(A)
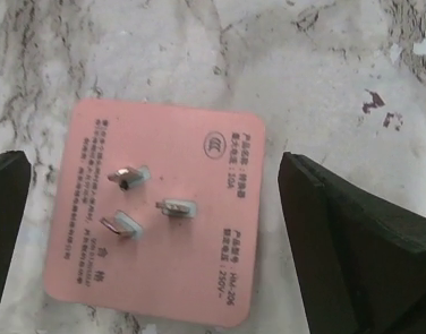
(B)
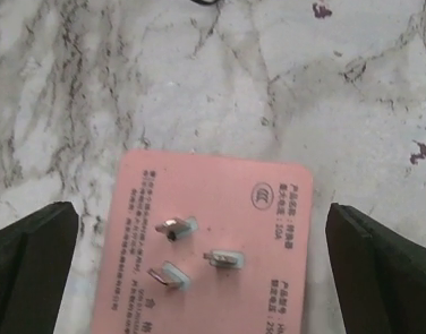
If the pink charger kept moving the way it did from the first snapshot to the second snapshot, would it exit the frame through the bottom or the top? the bottom
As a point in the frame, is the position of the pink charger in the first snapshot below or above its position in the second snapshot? above
